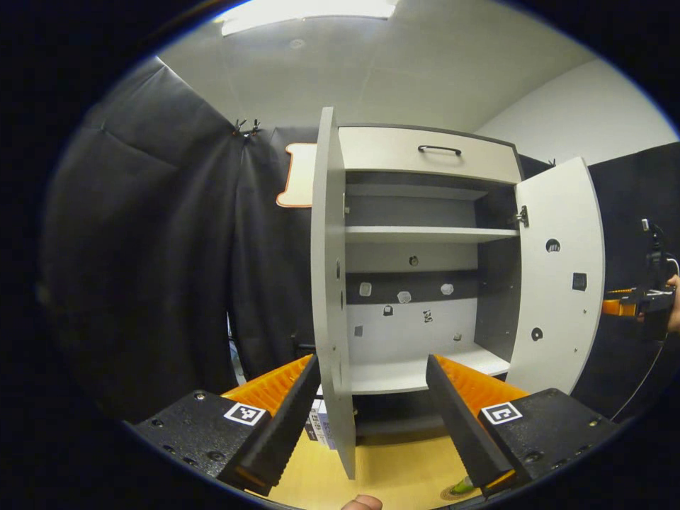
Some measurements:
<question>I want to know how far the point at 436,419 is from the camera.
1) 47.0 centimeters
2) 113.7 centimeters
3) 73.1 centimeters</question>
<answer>1)</answer>
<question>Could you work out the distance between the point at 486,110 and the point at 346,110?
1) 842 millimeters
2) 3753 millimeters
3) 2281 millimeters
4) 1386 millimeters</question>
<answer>4)</answer>
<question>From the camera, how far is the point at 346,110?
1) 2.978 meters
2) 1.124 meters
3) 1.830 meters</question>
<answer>3)</answer>
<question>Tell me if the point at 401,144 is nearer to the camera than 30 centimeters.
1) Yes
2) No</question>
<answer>2)</answer>
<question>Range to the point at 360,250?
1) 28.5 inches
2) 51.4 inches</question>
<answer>1)</answer>
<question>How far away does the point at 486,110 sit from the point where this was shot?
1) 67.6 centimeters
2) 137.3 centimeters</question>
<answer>2)</answer>
